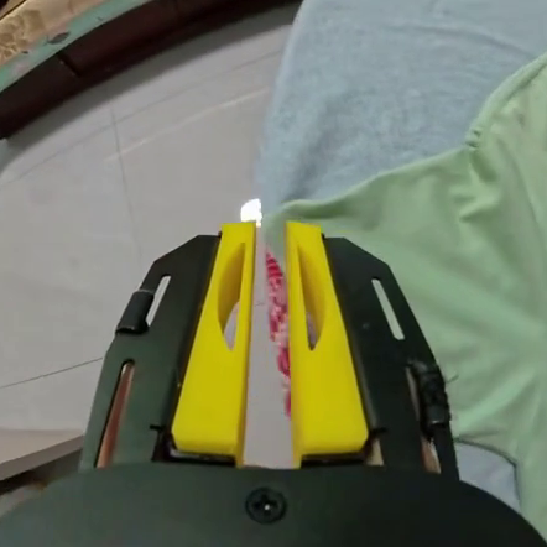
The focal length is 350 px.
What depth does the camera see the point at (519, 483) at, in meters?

0.191 m

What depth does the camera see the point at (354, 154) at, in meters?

0.248 m

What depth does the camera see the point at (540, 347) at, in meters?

0.200 m

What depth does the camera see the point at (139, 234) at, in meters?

1.144 m

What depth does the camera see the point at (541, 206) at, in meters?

0.212 m

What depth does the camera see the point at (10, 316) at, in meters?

1.179 m

